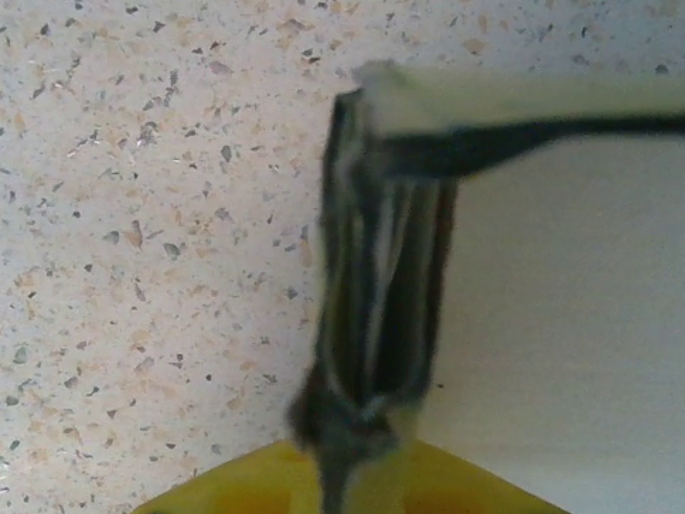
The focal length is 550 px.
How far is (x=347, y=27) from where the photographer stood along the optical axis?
123 millimetres

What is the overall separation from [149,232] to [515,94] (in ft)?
0.29

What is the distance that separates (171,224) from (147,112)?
26 millimetres

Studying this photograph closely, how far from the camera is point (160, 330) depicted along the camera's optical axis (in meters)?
0.13

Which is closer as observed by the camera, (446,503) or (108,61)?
(446,503)

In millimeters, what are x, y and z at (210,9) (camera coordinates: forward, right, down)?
(124, -30, -56)

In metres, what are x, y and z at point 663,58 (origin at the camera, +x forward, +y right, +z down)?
(0.121, 0.071, -0.044)

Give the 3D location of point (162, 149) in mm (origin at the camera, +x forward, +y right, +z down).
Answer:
(128, -42, -25)

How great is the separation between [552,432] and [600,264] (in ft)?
0.13

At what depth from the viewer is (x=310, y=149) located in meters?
0.13

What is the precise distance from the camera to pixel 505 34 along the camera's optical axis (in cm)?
12.2

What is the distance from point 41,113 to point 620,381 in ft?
0.49

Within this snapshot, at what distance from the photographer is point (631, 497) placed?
0.13m

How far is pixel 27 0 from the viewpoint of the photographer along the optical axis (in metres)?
0.12

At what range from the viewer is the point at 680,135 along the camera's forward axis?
12.1 centimetres

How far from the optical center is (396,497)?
69mm

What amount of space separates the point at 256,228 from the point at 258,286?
1.4cm

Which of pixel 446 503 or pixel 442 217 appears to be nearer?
pixel 446 503

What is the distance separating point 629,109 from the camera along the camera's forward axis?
121 mm

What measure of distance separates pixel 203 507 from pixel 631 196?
108 mm
